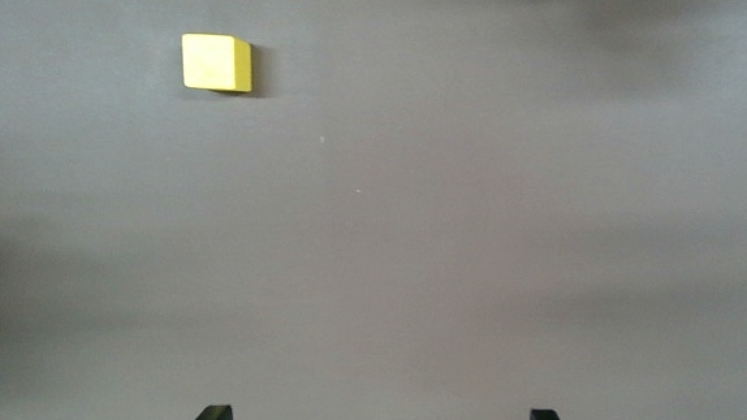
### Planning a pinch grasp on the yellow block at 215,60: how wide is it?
6.3 centimeters

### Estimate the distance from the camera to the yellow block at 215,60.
47.9 centimeters

